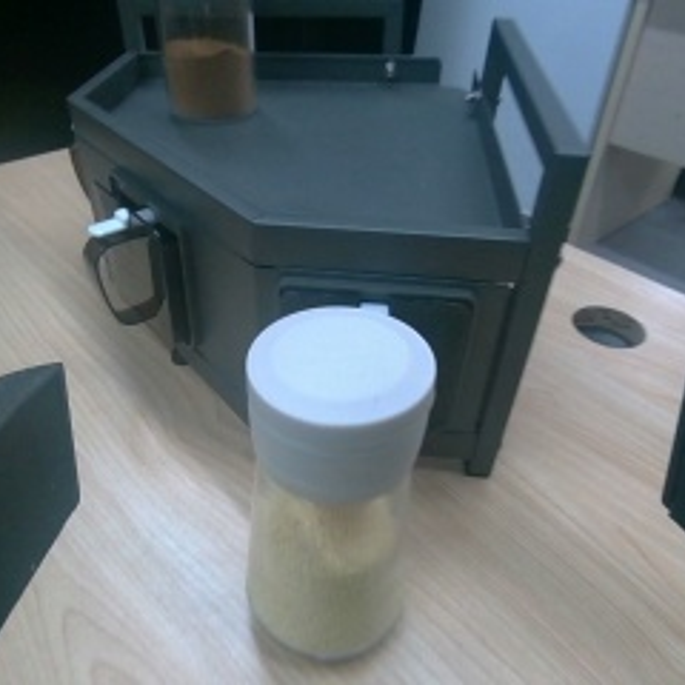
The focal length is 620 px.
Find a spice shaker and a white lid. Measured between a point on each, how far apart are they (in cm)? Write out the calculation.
Spice shaker: pixel (206, 35), depth ≈ 38.6 cm
White lid: pixel (341, 363), depth ≈ 19.9 cm
Gap in the image plane ≈ 21.3 cm
Depth gap = 38.6 − 19.9 = 18.7 cm
Distance = √(gap in the image plane² + depth gap²) = √(21.3² + 18.7²) = 28.3 cm
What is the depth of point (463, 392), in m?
0.309
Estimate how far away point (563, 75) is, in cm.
155.4
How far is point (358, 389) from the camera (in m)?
0.189
